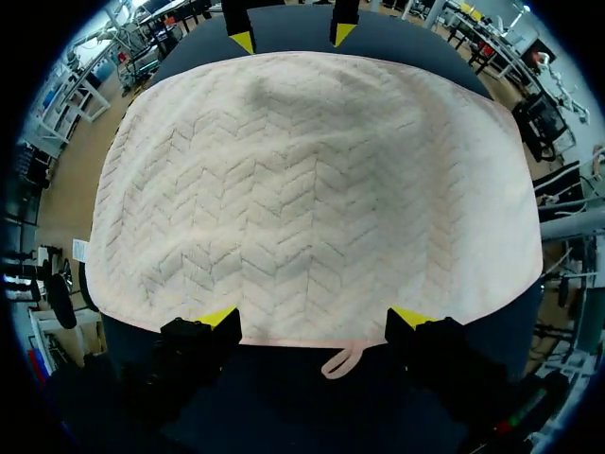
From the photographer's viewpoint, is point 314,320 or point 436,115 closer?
point 314,320

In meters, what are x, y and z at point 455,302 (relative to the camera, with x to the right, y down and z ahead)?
(0.138, 0.065, 0.147)

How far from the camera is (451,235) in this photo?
0.510 feet

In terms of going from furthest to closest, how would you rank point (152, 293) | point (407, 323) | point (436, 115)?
1. point (436, 115)
2. point (152, 293)
3. point (407, 323)

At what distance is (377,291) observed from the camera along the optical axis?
0.15 meters

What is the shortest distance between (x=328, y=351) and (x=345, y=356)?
0.01 metres

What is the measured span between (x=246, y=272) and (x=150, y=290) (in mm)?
102

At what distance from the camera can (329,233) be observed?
15.2cm

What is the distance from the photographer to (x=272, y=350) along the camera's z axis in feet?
0.46

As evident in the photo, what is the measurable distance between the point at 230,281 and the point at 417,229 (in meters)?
0.16

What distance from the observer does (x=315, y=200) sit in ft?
0.51

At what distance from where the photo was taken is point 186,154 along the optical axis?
0.509ft

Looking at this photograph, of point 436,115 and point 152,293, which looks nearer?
point 152,293

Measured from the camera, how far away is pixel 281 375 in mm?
136

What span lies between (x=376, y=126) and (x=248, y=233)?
154mm

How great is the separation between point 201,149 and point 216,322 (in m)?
0.15

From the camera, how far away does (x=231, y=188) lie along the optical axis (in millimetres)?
153

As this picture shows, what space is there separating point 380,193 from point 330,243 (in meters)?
0.06

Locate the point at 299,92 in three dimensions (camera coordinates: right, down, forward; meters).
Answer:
(-0.012, -0.147, 0.169)

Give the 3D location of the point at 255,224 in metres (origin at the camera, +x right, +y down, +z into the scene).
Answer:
(-0.042, -0.008, 0.150)

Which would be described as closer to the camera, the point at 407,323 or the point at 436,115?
the point at 407,323

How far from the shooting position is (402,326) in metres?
0.09

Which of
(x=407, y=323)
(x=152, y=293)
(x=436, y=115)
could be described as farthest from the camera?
(x=436, y=115)
